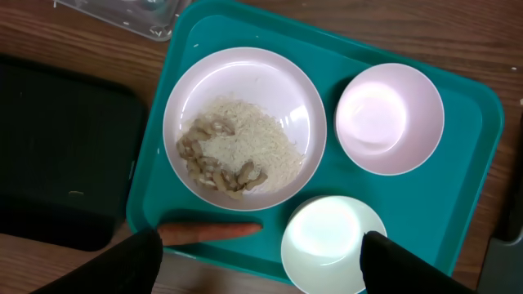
<question>Measured from the camera, what are the coordinates of the carrot along x right, y down, z forward? Please use inches.</question>
<answer>(-3.6, 3.8, 11.8)</answer>
